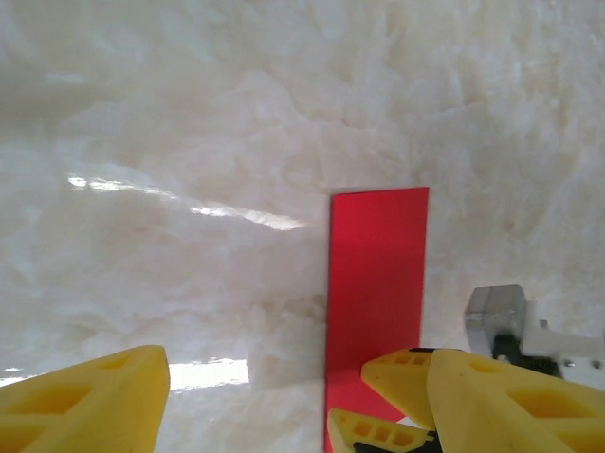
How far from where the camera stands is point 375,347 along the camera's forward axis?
0.28m

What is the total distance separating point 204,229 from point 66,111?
0.08m

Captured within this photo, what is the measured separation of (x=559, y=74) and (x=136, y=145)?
0.40 metres

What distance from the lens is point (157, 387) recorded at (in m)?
0.09

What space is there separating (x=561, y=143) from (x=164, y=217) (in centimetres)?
41.4

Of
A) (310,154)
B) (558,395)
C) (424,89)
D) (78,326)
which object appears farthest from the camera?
(424,89)

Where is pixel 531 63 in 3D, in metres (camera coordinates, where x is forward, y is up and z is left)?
(0.333, 0.145, -0.204)

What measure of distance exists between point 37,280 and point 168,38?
11.9 centimetres

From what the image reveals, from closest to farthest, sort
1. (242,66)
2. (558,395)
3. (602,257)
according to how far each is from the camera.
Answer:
(558,395) < (242,66) < (602,257)

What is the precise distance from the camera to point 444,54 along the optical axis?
26.7 centimetres

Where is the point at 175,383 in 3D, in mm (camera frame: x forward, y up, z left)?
(197, -84, 68)

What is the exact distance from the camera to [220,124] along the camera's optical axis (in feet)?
0.61

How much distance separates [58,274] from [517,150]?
370mm

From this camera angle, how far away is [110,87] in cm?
15.6

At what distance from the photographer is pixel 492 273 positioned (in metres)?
0.36

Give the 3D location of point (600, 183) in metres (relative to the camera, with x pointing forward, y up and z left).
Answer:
(0.479, 0.055, -0.382)

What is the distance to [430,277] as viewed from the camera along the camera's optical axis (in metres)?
0.31

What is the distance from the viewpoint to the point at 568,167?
0.42 meters

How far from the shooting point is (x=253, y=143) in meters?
0.20

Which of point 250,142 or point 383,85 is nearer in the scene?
point 250,142

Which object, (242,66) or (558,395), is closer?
(558,395)

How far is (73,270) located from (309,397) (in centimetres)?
17.1
